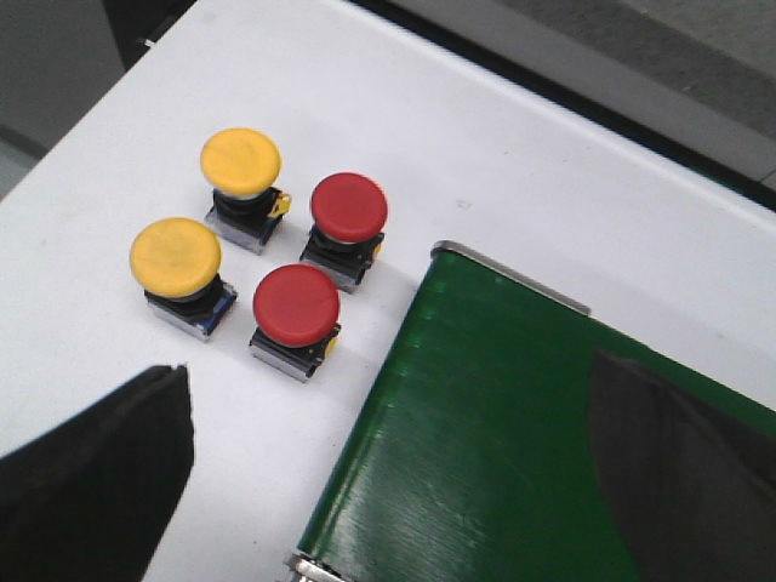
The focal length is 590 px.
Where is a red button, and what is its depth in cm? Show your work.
Pixel: (297, 297)
Edges: (254, 306), (338, 306)
Size in pixels = 338 − 254 = 84 px
True size ≈ 3.7 cm
Distance = focal length × true size / size in pixels = 590 × 3.7 / 84 = 26.0 cm
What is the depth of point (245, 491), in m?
0.292
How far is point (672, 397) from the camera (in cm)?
8.7
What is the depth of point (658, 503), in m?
0.087
